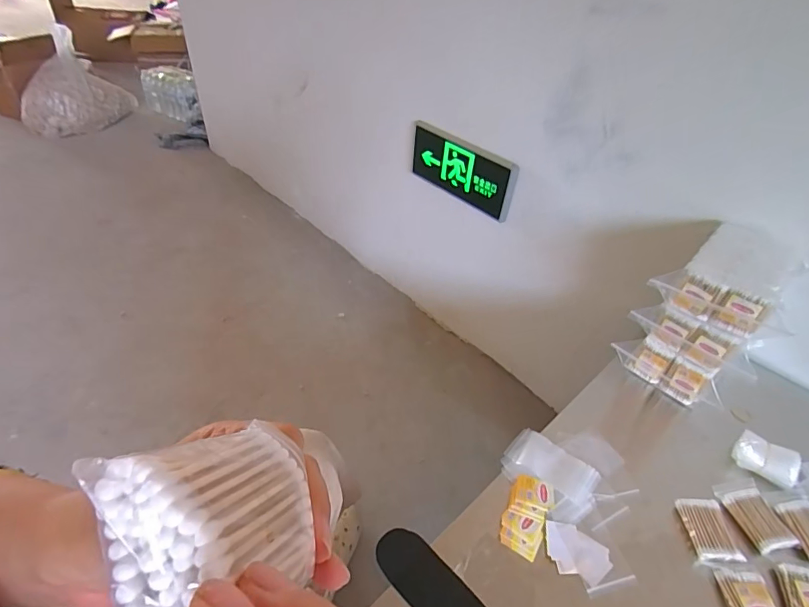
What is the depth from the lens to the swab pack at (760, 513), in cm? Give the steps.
Edge pixels: (729, 482), (781, 549)
Actual span parallel to the image plane ≈ 11.4 cm
Span in pixels = sqrt((781 - 729)^2 + (549 - 482)^2) = 85 px
Focal length ≈ 450 px
Depth = focal length * actual span / span in pixels = 450 * 11.4 / 85 = 60.4 cm
